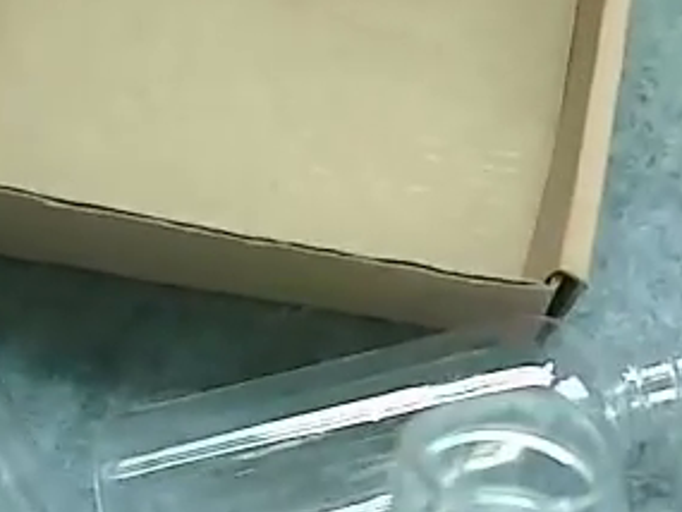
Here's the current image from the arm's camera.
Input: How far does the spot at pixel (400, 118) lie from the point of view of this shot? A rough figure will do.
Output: Its depth is about 25cm.
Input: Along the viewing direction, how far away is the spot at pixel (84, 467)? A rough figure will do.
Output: 23cm.
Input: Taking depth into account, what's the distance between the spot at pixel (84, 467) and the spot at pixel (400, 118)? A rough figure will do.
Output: Somewhere around 10cm.
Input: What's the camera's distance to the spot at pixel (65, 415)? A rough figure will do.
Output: Its depth is about 23cm.
